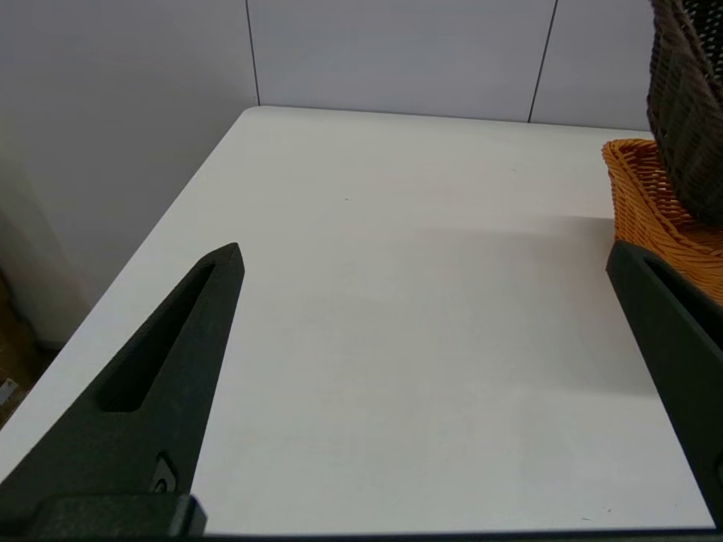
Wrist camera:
> Based on this photo, what's the distance between the orange basket seen at (698, 248) and point (32, 324)? I need it in centimetres. Return JSON.
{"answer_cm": 131.0}
> Seen from the camera, which is farther off, the orange basket seen at (698, 248) or point (518, 202)? Return JSON.
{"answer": "point (518, 202)"}
> Now determine: point (32, 324) or point (14, 517), which is farther from the camera? Return JSON.
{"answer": "point (32, 324)"}
> Roughly how far is point (194, 111) from point (16, 125) in the actual scene? I need it in centimetres. Return JSON.
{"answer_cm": 28.4}
